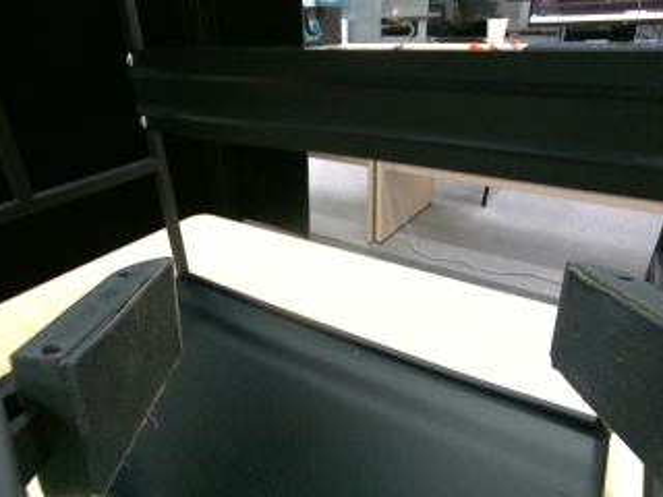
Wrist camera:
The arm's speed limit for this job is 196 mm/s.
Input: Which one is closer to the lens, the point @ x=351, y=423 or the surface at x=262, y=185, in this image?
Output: point @ x=351, y=423
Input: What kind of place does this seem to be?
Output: It looks like an office or lab with desks and a grey floor.
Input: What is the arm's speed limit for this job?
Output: The arm's speed limit is 196 mm/s.
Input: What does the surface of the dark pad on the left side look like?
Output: It is dark and rough, with a few loose fibres along its edge.
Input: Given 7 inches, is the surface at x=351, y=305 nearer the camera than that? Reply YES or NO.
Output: NO
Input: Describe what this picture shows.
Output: Two dark gripper pads reach in over a black panel and frame on a pale table, with a desk, a white cup and part of a screen in the background.
